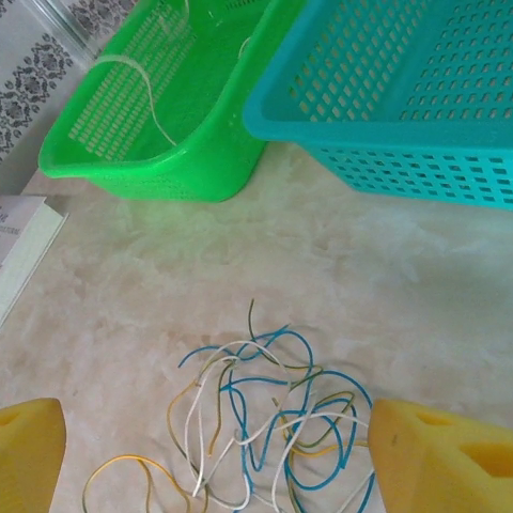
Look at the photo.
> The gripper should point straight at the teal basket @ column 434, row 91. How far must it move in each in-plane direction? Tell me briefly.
Move the gripper 6.8 inches right and 2.0 inches up.
